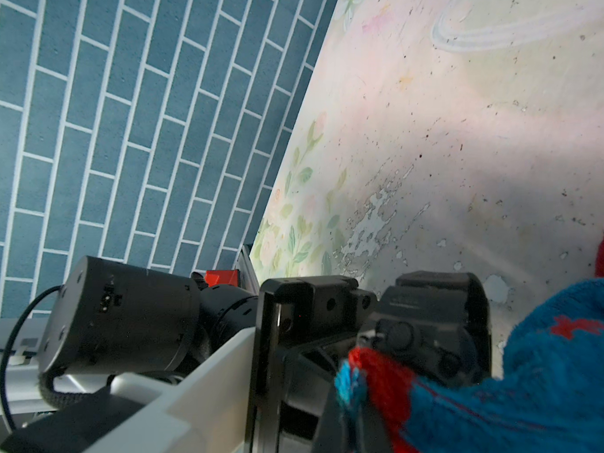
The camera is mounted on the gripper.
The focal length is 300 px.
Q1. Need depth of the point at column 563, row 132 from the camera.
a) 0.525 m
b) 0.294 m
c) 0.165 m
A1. c

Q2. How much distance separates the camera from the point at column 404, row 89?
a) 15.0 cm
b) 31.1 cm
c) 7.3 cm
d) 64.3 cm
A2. b

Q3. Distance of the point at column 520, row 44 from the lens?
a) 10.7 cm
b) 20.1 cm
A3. b

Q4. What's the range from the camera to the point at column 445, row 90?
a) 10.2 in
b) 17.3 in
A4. a

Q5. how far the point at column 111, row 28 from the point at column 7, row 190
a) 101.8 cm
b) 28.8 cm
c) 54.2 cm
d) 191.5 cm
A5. b

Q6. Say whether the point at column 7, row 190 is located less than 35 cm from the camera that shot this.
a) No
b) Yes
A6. a

